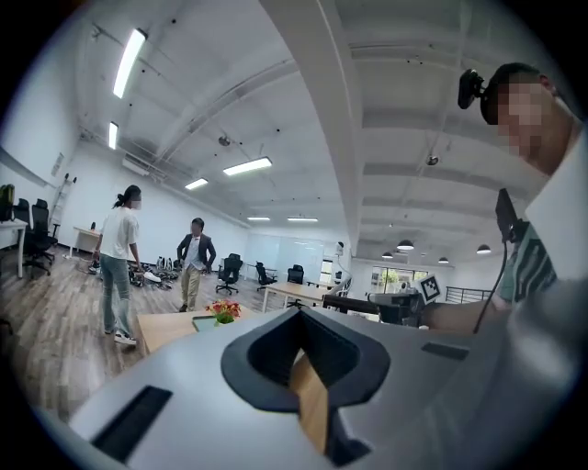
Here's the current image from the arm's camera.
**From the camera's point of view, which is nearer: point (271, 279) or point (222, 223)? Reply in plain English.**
Point (271, 279), it seems.

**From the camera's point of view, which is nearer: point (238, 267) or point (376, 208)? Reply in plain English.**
Point (238, 267), it seems.

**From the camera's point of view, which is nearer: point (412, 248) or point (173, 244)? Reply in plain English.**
Point (412, 248), it seems.

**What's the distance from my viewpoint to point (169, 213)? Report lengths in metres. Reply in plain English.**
I'd say 3.81 metres.

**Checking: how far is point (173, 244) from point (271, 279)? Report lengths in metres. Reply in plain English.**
About 3.78 metres apart.

